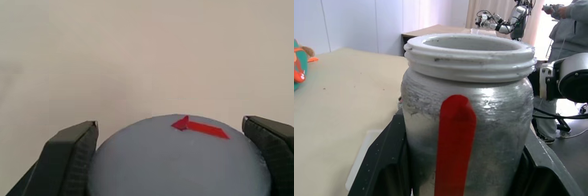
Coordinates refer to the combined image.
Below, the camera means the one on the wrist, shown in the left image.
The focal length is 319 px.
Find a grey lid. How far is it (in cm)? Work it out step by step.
Location: (181, 184)
Opposite edges: (87, 188), (270, 188)
Apparent size = 270 − 87 = 183 px
Physical size ≈ 4.3 cm
Depth = focal length × physical size ÷ apparent size = 319 × 4.3 ÷ 183 = 7.5 cm
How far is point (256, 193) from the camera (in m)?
0.07
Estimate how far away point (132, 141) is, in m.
0.09
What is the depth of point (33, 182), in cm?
6.5
